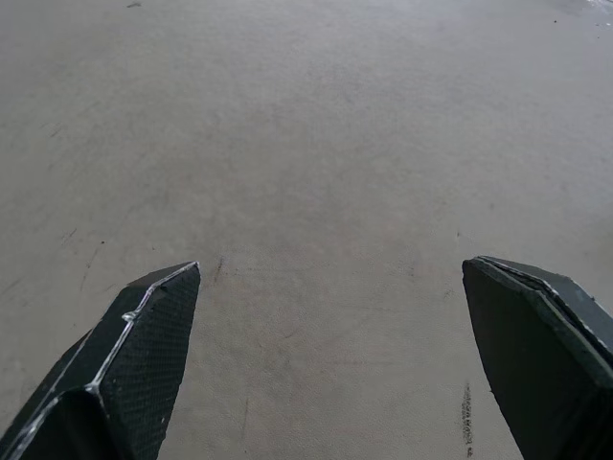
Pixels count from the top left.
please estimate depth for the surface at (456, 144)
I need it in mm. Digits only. 184
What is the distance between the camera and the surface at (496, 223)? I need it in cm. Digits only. 16.0
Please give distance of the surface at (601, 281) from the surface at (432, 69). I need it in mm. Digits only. 136
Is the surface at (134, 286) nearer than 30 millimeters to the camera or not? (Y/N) N
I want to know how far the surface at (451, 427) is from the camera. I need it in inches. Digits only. 4.6
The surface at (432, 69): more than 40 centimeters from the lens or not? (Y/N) N
